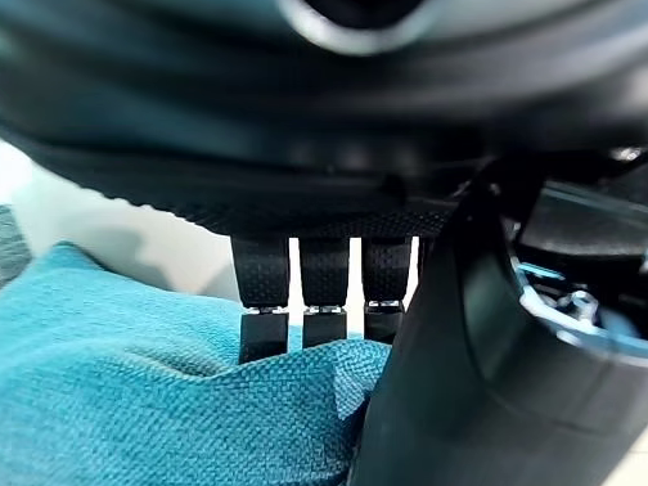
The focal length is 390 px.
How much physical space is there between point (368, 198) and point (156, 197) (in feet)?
0.122

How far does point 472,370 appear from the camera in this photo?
0.063 metres

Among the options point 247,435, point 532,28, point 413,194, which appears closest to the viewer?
point 532,28

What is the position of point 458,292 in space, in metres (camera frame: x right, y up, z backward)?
(0.023, -0.008, -0.065)

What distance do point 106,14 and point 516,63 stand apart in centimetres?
4.8

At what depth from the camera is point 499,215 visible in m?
0.063

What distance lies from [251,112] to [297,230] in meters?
0.038

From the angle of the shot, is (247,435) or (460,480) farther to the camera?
(247,435)

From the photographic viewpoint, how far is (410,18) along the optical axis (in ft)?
0.153

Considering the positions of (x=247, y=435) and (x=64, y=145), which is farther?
(x=247, y=435)

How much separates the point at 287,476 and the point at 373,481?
20 mm

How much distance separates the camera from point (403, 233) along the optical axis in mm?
89

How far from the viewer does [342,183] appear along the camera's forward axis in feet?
0.210

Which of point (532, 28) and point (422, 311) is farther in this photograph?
point (422, 311)

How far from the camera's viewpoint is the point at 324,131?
5.8 cm

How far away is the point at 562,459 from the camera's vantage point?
6.0 centimetres

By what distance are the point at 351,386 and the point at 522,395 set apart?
0.045 metres

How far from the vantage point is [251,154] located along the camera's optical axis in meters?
0.061

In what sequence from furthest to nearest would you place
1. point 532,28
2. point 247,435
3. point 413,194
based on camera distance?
point 247,435
point 413,194
point 532,28

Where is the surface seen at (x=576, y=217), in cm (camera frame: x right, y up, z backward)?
(4.1, 0.4, -6.1)

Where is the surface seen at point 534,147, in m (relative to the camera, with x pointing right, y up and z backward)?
(0.031, 0.014, -0.056)

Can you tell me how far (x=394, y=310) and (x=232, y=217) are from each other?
6.3cm

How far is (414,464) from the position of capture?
75mm
